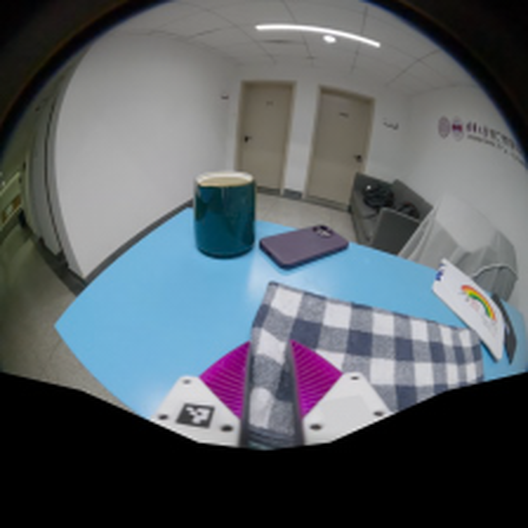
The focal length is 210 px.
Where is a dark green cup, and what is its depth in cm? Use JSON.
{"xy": [225, 201], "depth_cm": 27.3}
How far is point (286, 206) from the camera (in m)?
3.041
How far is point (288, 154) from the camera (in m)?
3.105
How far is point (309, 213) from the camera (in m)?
2.922
